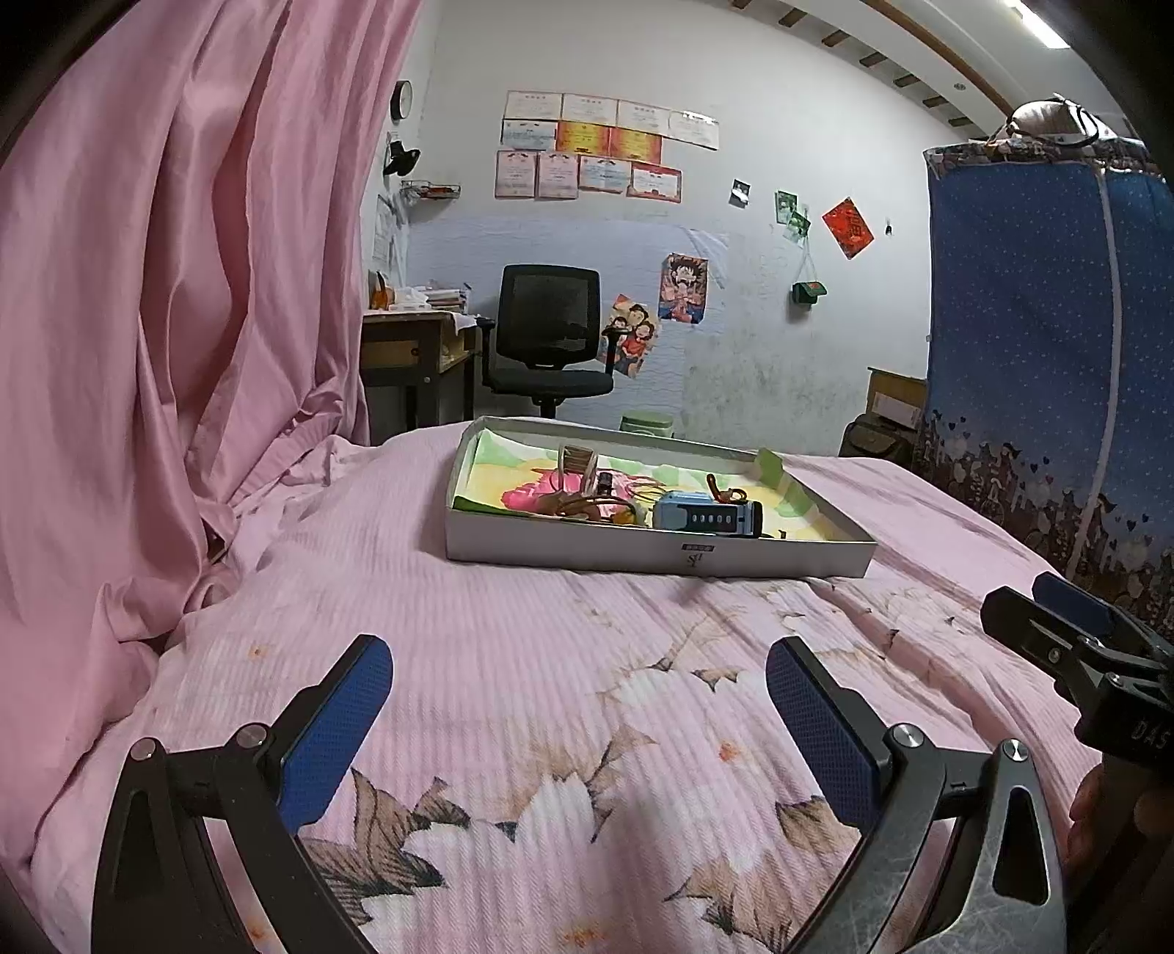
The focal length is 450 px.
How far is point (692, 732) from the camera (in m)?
0.149
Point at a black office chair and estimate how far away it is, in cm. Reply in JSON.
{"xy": [547, 331], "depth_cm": 192.2}
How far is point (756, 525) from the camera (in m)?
0.293
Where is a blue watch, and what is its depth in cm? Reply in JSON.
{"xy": [706, 516], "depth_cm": 30.0}
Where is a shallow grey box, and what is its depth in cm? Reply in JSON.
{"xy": [661, 558], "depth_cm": 29.8}
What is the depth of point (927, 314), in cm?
227.7
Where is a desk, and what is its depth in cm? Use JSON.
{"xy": [412, 346], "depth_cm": 100.0}
